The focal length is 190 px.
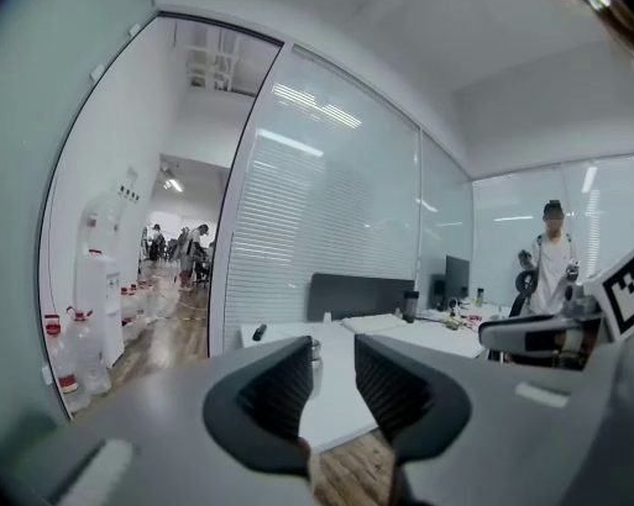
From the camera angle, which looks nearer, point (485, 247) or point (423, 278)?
point (423, 278)

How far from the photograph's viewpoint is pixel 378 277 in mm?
1089

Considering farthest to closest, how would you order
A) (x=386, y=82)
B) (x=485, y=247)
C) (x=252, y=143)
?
(x=485, y=247), (x=386, y=82), (x=252, y=143)

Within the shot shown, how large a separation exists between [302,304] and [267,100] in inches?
39.85

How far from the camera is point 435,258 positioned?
1376 mm

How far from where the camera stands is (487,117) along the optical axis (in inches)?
56.77

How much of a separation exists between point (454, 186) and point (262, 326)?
2.079m

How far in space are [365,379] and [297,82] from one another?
4.206ft

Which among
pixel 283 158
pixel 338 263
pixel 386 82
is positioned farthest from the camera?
pixel 386 82

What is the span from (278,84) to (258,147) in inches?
16.62

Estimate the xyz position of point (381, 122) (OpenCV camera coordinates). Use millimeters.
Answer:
(441, -934, 1105)

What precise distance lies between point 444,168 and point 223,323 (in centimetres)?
212.3

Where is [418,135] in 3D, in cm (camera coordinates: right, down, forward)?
(86.2, -103.3, 130.2)

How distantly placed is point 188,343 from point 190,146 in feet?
8.089

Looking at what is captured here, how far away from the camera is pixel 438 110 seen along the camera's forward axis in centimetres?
144.6

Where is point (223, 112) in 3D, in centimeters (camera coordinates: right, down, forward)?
(-143.4, -204.7, 222.5)

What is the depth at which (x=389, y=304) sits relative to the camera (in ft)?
3.505

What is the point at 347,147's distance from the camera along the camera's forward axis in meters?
0.980

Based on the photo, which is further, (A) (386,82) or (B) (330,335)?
(A) (386,82)

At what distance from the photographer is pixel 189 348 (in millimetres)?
1646

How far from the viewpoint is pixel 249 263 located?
768 millimetres

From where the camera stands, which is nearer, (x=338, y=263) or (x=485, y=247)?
(x=338, y=263)

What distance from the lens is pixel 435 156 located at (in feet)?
4.646
